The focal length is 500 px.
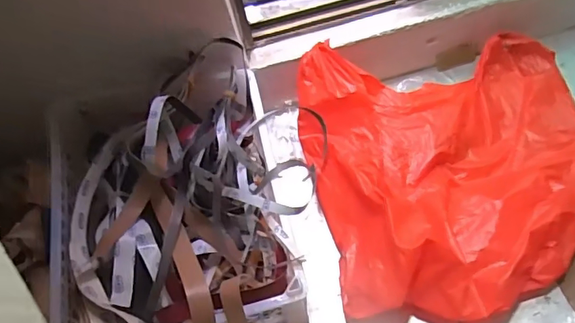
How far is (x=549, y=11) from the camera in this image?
0.86m

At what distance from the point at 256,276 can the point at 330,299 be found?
110 mm

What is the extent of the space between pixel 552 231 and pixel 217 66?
0.53 meters

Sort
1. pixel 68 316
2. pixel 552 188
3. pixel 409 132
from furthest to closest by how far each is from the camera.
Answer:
pixel 409 132 → pixel 552 188 → pixel 68 316

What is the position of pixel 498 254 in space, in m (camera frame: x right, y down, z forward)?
(0.281, 0.123, 0.639)

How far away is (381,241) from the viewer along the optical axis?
651 mm

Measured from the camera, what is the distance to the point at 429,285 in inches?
24.06

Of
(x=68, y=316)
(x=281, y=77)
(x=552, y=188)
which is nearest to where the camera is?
(x=68, y=316)

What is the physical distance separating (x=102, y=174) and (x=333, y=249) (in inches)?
13.51

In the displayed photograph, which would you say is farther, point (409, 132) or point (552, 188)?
point (409, 132)

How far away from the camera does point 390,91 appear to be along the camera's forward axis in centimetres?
82.2

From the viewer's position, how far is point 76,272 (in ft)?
2.00

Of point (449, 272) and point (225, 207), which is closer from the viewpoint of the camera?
point (449, 272)

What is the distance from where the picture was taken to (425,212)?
2.137 feet

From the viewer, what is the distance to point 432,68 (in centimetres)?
89.6

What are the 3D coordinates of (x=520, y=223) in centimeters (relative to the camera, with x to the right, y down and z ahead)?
(31.4, 8.3, 64.5)

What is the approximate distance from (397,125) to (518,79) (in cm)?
24.5

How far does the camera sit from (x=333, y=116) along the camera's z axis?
0.75 metres

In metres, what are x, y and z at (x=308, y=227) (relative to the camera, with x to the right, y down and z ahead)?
(0.032, 0.102, 0.762)

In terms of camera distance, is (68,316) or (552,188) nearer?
(68,316)

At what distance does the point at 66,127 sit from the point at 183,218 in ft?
0.76

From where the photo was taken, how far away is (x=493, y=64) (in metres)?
0.85

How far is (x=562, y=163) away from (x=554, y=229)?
0.13 m
